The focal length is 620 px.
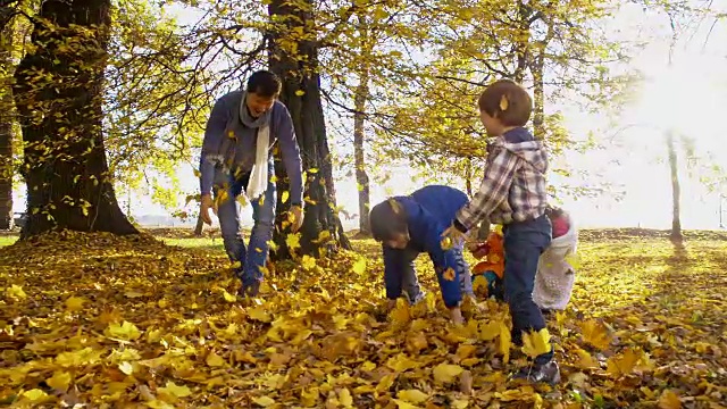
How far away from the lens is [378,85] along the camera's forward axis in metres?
6.71

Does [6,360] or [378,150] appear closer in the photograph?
[6,360]

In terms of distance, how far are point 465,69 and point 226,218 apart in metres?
4.01

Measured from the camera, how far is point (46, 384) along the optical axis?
264cm

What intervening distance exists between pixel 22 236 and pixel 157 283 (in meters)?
4.21

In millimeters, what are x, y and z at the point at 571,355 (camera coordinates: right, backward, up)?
(1068, -3170, -771)

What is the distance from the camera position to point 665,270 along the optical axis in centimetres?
1007

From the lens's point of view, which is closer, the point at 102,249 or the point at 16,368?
the point at 16,368

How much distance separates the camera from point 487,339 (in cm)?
319

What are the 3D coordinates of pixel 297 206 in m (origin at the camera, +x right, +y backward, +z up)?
(-0.46, -4.26, -0.01)

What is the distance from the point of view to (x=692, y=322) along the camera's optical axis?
13.9ft

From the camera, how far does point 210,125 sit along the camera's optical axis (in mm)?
4297

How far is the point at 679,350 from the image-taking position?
3432 millimetres

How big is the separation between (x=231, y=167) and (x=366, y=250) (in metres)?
7.26

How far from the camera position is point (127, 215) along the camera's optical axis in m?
10.1

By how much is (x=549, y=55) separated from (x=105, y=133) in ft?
16.9

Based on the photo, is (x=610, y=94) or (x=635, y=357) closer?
(x=635, y=357)

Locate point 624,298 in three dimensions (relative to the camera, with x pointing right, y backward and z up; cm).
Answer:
(250, -594, -90)

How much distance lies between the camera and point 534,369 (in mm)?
2787

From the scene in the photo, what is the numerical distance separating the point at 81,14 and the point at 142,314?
234 inches

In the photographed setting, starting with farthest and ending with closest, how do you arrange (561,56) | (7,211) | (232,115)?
1. (7,211)
2. (561,56)
3. (232,115)

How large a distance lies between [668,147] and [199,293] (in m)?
18.7

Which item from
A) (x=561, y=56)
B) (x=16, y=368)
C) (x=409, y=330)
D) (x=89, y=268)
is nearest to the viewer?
(x=16, y=368)
